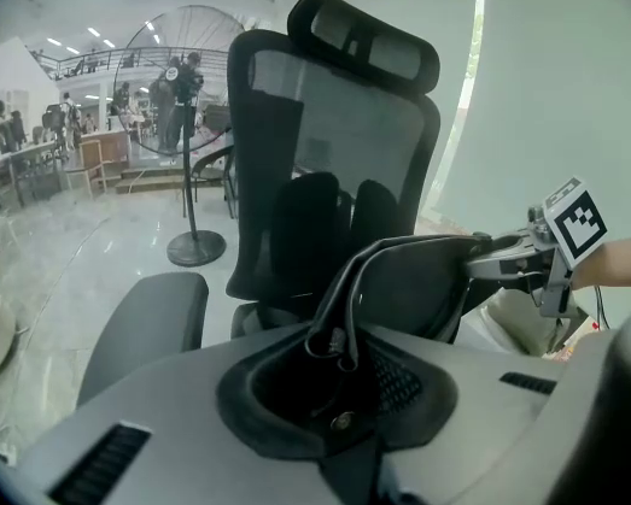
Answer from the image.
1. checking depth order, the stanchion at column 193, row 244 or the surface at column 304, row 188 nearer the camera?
The surface at column 304, row 188.
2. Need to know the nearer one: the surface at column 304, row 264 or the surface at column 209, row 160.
The surface at column 304, row 264.
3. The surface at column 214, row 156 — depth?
129.5 centimeters.
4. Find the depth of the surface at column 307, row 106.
27.8 centimeters.
